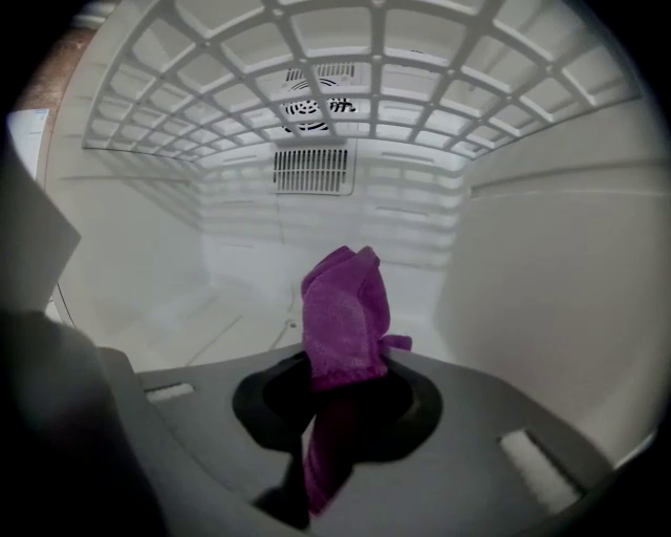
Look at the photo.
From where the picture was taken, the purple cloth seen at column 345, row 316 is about 8 centimetres away.
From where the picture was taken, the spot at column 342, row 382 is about 7 centimetres away.
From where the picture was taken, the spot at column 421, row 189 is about 15 centimetres away.
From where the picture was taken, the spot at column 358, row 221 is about 17 centimetres away.
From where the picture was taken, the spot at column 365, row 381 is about 7 centimetres away.
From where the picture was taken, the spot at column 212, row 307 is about 18 centimetres away.
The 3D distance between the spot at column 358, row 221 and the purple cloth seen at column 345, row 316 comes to 12 centimetres.
